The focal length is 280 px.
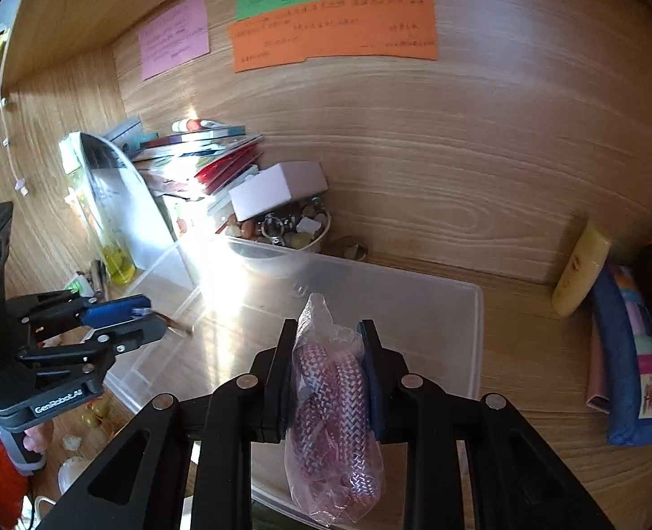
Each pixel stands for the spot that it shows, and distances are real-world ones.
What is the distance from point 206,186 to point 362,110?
0.519ft

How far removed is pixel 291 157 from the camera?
0.287 m

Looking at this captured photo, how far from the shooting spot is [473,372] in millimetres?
122

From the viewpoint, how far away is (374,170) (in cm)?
26.0

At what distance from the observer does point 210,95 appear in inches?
10.55

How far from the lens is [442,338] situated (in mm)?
202

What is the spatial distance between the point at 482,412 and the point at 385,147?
0.235 m

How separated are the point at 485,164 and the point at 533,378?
7.60 inches

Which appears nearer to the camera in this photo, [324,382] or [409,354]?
[324,382]

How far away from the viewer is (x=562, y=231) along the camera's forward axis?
20.6 centimetres

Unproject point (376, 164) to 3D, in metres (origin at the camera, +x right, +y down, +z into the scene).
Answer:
(0.049, -0.097, 0.256)

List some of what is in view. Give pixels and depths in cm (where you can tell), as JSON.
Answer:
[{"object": "white box", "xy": [276, 189], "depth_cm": 23.3}, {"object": "bin", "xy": [476, 344], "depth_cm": 13.4}, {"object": "blue pouch", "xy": [631, 366]}, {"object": "yellow tube", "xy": [582, 272]}]

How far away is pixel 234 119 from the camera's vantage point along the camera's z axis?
0.917 ft

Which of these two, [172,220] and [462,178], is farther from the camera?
[172,220]

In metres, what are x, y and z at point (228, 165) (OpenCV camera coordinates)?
(-0.094, -0.096, 0.245)

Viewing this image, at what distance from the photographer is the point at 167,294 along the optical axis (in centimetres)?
27.8

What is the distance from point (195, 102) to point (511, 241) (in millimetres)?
402

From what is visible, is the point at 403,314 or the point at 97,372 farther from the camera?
the point at 403,314
